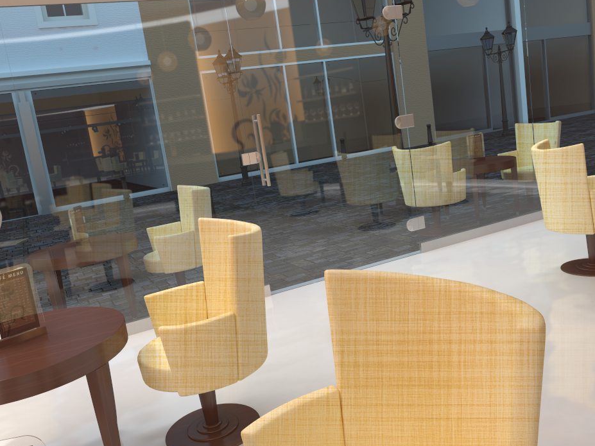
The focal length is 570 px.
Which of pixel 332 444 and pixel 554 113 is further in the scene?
pixel 554 113

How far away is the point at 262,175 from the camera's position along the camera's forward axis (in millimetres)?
4826

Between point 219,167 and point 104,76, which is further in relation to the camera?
point 219,167

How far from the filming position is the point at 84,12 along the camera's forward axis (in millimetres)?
4101

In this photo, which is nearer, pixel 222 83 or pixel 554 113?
pixel 222 83

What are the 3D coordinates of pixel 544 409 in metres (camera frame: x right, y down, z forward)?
(1.13, 0.86, 2.62)

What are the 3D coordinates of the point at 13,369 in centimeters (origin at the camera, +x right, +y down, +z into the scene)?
(-109, 56, 219)

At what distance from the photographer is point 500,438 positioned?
4.39ft

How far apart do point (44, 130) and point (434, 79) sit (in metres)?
3.52

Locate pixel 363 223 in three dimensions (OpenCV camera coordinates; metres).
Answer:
(0.62, 0.01, 5.31)

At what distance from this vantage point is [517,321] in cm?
119

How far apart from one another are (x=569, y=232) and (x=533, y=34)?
9.06 ft

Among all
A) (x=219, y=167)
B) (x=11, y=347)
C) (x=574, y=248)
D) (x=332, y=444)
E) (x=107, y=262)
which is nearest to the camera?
(x=332, y=444)

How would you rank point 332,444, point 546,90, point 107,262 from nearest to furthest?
point 332,444, point 107,262, point 546,90

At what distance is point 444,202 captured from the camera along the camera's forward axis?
18.7ft

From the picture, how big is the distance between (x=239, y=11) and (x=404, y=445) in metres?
3.86

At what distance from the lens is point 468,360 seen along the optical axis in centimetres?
146

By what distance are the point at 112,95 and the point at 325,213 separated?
80.5 inches

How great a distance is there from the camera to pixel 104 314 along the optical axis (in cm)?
273

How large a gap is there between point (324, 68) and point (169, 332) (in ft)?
10.6

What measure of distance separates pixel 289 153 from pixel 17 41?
2211 millimetres

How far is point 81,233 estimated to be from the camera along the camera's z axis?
13.9ft

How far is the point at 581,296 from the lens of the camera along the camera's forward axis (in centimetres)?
391
